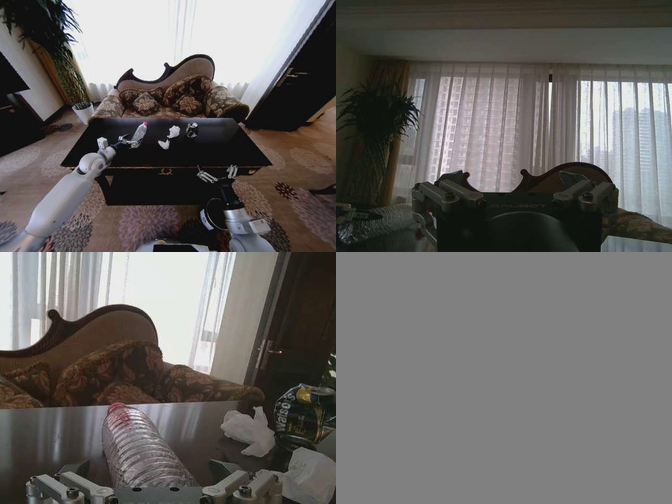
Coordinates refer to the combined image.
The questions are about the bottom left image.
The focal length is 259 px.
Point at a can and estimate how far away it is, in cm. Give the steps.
Position in the image: (308, 414)
Edges: (303, 383), (312, 446)
Size in the image = √((312 − 303)² + (446 − 383)²) = 64 px
Real size ≈ 10.9 cm
Depth = focal length × real size ÷ size in the image = 259 × 10.9 ÷ 64 = 44.1 cm
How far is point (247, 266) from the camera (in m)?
2.175
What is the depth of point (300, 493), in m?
0.278
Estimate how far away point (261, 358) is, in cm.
209.5
